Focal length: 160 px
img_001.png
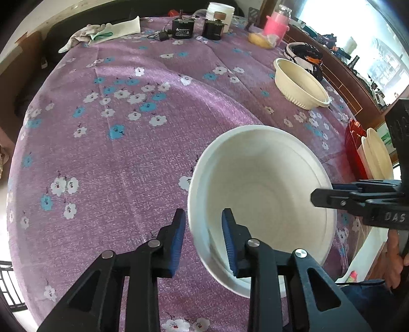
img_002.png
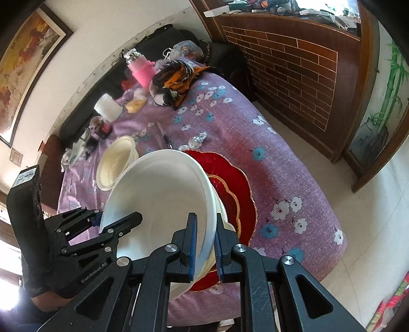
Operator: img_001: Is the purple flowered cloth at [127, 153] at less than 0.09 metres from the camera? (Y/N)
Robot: N.
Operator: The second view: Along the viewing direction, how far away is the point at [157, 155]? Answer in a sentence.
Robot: Looking through the camera, the point at [157, 155] is about 0.162 metres away.
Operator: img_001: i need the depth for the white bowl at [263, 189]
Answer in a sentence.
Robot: The camera is separated from the white bowl at [263, 189] by 0.159 metres.
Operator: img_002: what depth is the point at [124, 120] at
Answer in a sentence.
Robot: Measured from the camera, the point at [124, 120] is 0.501 metres away.
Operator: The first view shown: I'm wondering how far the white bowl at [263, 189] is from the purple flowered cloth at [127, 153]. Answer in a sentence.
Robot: The distance of the purple flowered cloth at [127, 153] from the white bowl at [263, 189] is about 0.155 metres.
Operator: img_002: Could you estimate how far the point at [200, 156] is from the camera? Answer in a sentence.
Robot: The distance between the lens and the point at [200, 156] is 0.230 metres.
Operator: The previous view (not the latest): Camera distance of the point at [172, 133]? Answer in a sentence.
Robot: The point at [172, 133] has a depth from the camera of 0.183 metres.
